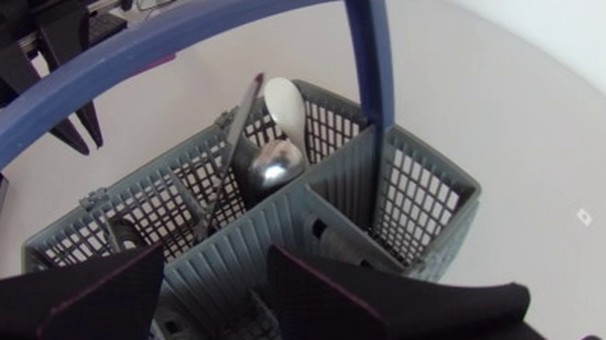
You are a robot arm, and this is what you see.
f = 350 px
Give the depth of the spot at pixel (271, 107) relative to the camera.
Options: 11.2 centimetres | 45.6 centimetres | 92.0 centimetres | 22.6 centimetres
22.6 centimetres
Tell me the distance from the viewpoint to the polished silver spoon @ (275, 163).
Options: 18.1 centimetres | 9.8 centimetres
18.1 centimetres
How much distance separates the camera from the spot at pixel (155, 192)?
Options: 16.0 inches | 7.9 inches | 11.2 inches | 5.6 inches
7.9 inches
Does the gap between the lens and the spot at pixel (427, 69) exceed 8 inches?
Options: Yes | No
Yes
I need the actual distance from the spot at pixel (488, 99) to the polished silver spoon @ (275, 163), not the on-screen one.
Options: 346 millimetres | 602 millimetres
346 millimetres
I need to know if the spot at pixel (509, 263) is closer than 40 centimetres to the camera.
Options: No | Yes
Yes
